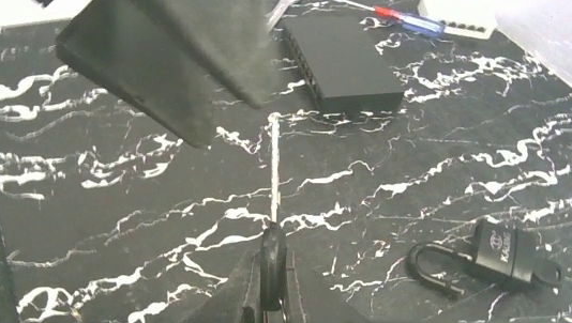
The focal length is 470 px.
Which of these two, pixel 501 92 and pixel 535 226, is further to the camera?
pixel 501 92

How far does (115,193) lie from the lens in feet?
1.340

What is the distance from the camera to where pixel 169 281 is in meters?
0.357

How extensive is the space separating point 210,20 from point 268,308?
84 mm

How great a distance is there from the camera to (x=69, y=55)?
19.8cm

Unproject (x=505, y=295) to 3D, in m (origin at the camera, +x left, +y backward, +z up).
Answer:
(-0.190, -0.394, -0.117)

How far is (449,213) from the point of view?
451 mm

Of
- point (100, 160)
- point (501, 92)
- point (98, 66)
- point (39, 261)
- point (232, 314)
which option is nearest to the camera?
point (232, 314)

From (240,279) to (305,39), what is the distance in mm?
500

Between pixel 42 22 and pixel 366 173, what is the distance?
1.399ft

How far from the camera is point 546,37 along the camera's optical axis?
0.669 m

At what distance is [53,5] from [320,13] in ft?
1.154

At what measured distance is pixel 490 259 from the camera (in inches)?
15.36

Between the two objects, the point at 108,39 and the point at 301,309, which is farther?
the point at 108,39

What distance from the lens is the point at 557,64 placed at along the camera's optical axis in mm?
664

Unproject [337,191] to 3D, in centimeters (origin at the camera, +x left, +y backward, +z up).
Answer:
(-5.0, -44.9, -3.0)

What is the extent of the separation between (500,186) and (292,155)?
8.73 inches

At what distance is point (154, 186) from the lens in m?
0.420

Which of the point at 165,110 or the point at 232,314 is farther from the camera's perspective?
the point at 165,110

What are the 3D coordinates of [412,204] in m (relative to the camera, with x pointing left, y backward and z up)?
(-0.123, -0.452, -0.043)

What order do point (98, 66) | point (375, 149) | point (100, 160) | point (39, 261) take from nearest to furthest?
point (98, 66) → point (39, 261) → point (100, 160) → point (375, 149)

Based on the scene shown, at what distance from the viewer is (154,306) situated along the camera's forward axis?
0.341m

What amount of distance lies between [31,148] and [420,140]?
1.300 feet
